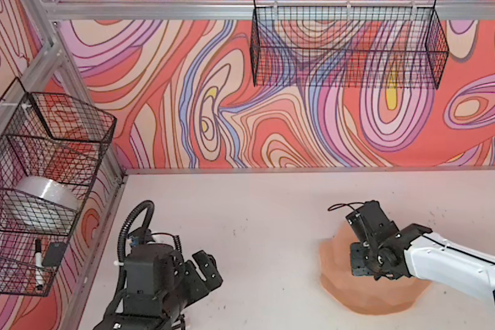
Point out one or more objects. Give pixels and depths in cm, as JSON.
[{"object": "white tape roll", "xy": [53, 196], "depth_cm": 73.7}]
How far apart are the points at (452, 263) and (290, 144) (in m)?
0.69
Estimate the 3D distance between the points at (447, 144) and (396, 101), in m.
0.20
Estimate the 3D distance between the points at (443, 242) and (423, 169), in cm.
65.0
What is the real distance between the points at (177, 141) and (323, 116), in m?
0.40
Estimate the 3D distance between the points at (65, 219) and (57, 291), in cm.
33.2
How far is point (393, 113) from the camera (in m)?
1.15
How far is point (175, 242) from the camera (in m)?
0.69
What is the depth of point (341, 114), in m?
1.16
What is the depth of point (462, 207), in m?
1.16
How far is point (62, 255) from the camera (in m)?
0.74
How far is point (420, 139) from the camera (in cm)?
122.0
